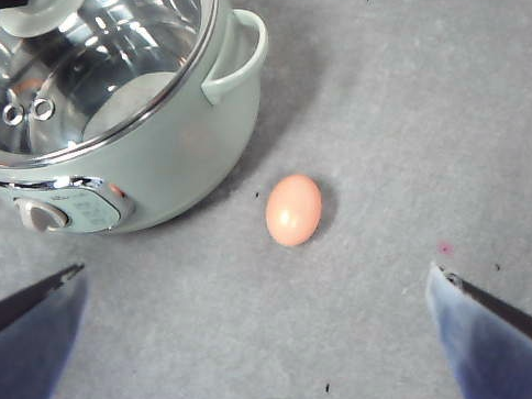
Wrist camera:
For the pot @ (166, 157) and the lid, which is closer to the gripper's fingertips?
[A] the lid
[B] the pot
B
Keeping the pot @ (166, 157) where it is, which way must the egg be moved to reach it, right or left?
[A] right
[B] left
B
Along the gripper's pointing axis, does a displacement of 400 mm leave the fingertips short of the plane level with the egg?
[A] Yes
[B] No
B
Which direction in the image, down or up, should the lid be moved toward the egg?
[A] up
[B] down
B
